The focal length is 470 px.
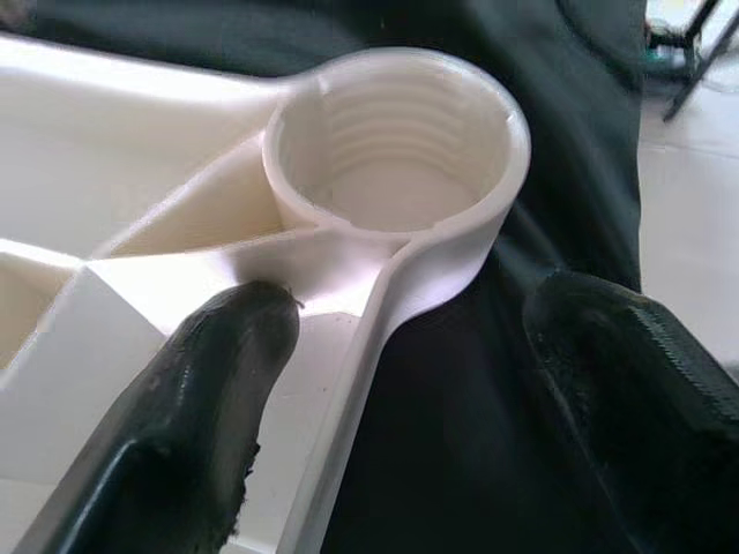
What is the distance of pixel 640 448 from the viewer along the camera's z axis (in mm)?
65

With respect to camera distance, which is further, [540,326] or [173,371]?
[540,326]

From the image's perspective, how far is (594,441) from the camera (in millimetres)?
77

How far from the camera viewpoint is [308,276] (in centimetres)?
9.5

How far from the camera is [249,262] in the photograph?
0.091m

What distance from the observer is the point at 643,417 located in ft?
0.211

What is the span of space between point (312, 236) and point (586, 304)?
0.052 m

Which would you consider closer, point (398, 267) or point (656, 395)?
point (656, 395)

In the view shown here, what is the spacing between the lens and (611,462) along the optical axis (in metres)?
0.072

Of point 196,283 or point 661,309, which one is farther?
point 196,283

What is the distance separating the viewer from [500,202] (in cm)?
9.6

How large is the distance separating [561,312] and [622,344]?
0.71 inches

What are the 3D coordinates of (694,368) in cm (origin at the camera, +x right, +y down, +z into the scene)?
(4.2, 1.2, 6.1)

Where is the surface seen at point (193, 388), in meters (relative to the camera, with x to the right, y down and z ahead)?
(-0.024, 0.015, 0.062)

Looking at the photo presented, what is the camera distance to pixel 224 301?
3.03 inches

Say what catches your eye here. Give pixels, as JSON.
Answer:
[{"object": "empty screw socket", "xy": [393, 151]}]

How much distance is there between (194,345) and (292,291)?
0.033m
